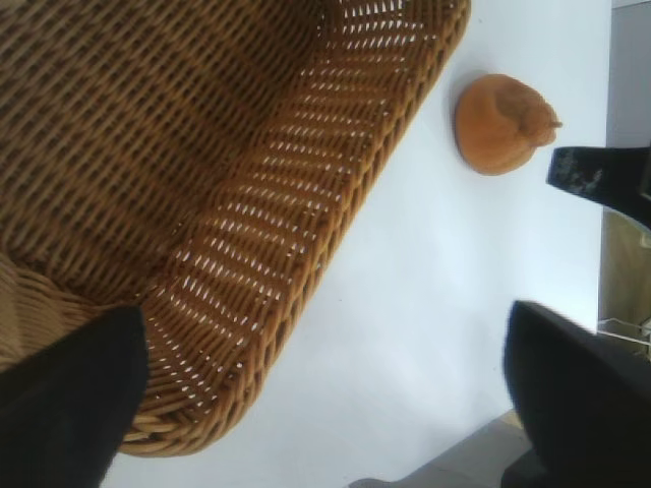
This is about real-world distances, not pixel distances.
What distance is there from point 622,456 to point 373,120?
0.199m

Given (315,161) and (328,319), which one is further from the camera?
(328,319)

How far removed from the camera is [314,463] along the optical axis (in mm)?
378

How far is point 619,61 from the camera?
63.2 centimetres

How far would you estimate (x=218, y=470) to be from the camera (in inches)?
12.78

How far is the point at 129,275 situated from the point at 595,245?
57.5 cm

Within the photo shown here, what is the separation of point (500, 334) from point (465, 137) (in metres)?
0.211

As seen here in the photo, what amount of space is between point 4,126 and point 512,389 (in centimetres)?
21.7

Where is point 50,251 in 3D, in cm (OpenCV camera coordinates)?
(-12.5, 0.9, 23.6)

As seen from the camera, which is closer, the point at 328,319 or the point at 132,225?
the point at 132,225

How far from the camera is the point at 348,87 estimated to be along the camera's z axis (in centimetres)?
28.3

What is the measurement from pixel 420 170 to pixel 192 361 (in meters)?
0.255

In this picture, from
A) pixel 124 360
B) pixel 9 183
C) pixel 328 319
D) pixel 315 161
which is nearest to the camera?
pixel 124 360

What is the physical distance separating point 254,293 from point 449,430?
32.8 cm

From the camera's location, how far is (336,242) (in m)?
0.238

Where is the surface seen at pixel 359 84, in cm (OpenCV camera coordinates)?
(1.5, -7.8, 28.1)

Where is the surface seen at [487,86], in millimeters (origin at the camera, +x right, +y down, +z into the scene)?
(127, -118, 432)

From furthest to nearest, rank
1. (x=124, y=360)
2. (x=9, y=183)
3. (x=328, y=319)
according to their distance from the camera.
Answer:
(x=328, y=319)
(x=9, y=183)
(x=124, y=360)

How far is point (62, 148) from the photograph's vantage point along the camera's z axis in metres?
0.235

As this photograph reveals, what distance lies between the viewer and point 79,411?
0.094 m

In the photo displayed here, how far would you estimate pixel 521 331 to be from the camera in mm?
116

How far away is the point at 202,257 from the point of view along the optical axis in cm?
26.4

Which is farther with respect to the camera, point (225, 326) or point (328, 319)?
point (328, 319)
